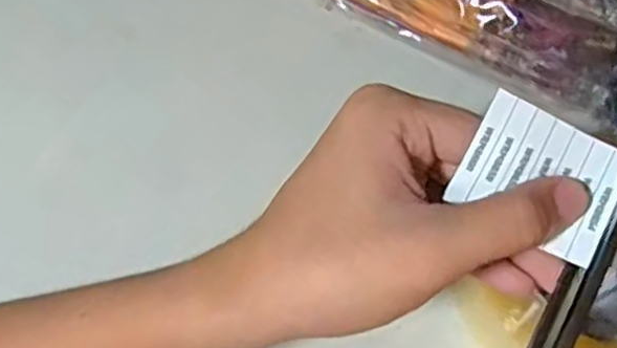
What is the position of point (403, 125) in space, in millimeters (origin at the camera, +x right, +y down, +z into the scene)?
(33, -17, 249)

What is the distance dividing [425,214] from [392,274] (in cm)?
2.3

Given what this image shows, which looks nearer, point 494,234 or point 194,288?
point 494,234

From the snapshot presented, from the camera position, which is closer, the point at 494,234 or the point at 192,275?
the point at 494,234

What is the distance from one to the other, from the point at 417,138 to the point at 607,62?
14.8 cm

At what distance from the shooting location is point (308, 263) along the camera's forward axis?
9.48 inches

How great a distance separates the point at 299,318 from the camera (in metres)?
0.243

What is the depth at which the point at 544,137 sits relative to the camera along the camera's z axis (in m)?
0.252

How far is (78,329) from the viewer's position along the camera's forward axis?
0.260m

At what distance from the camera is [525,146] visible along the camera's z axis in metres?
0.251

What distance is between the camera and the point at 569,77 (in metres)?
0.359

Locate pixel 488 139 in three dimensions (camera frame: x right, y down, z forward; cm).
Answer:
(6.3, -1.2, 25.1)

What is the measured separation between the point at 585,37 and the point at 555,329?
154mm

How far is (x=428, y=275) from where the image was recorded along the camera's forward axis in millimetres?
229

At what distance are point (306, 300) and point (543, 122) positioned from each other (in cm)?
10.4

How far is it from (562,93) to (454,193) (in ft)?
0.496

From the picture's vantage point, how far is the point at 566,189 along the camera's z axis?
0.802ft

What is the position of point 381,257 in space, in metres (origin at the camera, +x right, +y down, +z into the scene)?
(0.024, 0.027, 0.231)

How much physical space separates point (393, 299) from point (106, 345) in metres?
0.104

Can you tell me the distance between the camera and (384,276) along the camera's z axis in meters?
0.231
